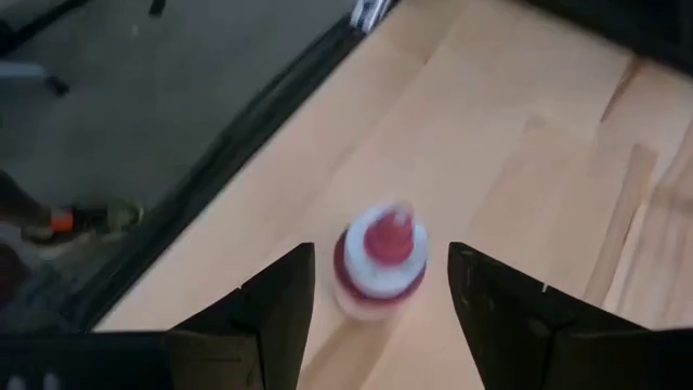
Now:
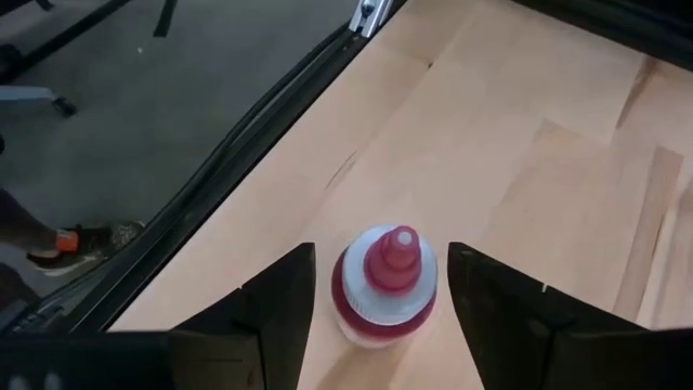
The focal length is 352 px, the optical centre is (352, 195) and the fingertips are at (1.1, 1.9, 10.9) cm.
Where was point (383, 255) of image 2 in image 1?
[382, 229]
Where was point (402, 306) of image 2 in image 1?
[396, 275]
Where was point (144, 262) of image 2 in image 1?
[146, 247]
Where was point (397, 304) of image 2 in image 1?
[392, 274]
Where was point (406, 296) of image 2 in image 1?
[400, 266]
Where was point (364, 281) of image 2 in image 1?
[364, 253]
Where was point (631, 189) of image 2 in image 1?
[609, 183]
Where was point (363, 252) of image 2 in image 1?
[364, 227]
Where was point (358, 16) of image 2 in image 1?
[360, 10]
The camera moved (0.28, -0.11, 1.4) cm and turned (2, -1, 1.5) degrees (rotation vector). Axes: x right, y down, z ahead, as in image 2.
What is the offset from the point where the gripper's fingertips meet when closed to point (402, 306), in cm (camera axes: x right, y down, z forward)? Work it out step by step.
Match in image 1: (396, 275)
Lens distortion: small
Without the rotation = (396, 275) rotated by (-2, 1, -1.5) degrees = (405, 287)
Parallax in y = 287 - 306 = -19 px
Pixels from centre = 287 - 195 = 92 px
Depth = (focal length * move down - pixels from centre * move ahead) / parallax = (352 * (-0.11) - 92 * 1.4) / (-19) = (-38.72 - 128.8) / (-19) = -167.52 / (-19) = 8.8 cm
Right of the camera = (x - centre x) * depth / focal length = (402 - 352) * 8.8 / 352 = 1.3 cm
Down from the camera = (y - centre y) * depth / focal length = (306 - 195) * 8.8 / 352 = 2.8 cm
Offset = (right, down, depth) - fingertips = (1.3, 2.8, 8.8) - (1.1, 1.9, 10.9) = (0.2, 0.9, -2.1) cm
Between the fingers? yes
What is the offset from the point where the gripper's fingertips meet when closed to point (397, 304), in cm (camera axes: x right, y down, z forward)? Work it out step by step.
Match in image 1: (392, 274)
Lens distortion: small
Without the rotation = (392, 274) rotated by (-2, 1, -1.5) degrees = (401, 286)
Parallax in y = 286 - 304 = -18 px
Pixels from centre = 286 - 195 = 91 px
Depth = (focal length * move down - pixels from centre * move ahead) / parallax = (352 * (-0.11) - 91 * 1.4) / (-18) = (-38.72 - 127.4) / (-18) = -166.12 / (-18) = 9.2 cm
Right of the camera = (x - centre x) * depth / focal length = (397 - 352) * 9.2 / 352 = 1.2 cm
Down from the camera = (y - centre y) * depth / focal length = (304 - 195) * 9.2 / 352 = 2.8 cm
Offset = (right, down, depth) - fingertips = (1.2, 2.8, 9.2) - (1.1, 1.9, 10.9) = (0.1, 0.9, -1.7) cm
Between the fingers? yes
